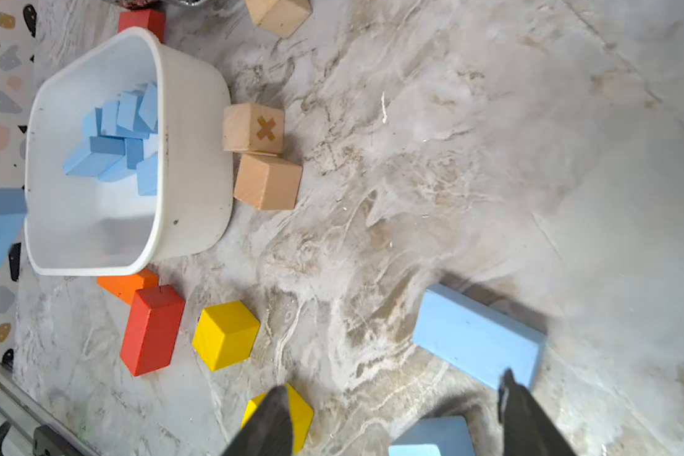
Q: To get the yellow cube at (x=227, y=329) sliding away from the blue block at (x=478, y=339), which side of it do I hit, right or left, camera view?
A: Right.
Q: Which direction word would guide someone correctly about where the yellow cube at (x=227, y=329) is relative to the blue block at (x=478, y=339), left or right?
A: Left.
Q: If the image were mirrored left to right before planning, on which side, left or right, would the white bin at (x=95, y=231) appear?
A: Right.
